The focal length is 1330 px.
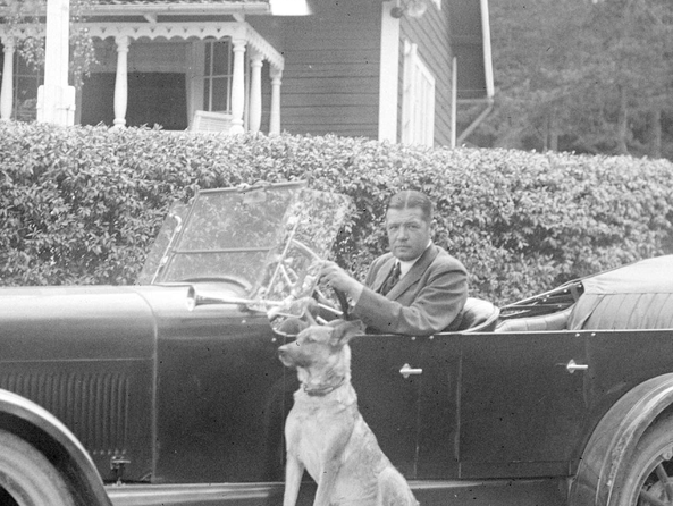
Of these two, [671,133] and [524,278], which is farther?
[671,133]

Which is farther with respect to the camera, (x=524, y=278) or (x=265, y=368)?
(x=524, y=278)

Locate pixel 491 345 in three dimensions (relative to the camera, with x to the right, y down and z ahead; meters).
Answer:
(0.56, 0.33, 4.82)

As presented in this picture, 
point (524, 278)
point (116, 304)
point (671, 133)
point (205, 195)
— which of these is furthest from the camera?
point (671, 133)

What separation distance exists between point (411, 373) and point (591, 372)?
77cm

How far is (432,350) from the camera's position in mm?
4735

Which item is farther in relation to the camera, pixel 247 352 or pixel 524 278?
pixel 524 278

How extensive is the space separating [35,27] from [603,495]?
32.5 ft

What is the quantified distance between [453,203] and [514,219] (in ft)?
2.02

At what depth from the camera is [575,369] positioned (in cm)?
498

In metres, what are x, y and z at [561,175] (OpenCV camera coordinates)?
(1.69, -0.59, 10.13)

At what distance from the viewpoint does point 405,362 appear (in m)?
4.69

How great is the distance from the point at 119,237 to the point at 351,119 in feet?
27.5

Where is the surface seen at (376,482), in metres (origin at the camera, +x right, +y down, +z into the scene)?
(0.13, 0.77, 4.46)

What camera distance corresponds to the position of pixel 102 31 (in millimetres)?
15235

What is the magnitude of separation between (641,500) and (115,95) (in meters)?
11.5

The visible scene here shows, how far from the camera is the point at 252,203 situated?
4.86 m

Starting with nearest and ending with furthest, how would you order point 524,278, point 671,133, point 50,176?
point 50,176 → point 524,278 → point 671,133

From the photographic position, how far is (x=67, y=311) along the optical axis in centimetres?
422

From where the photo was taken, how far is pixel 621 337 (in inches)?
201

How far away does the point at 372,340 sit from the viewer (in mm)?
4616

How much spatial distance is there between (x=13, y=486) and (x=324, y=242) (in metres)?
1.42

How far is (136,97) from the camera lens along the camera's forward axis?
55.3 feet
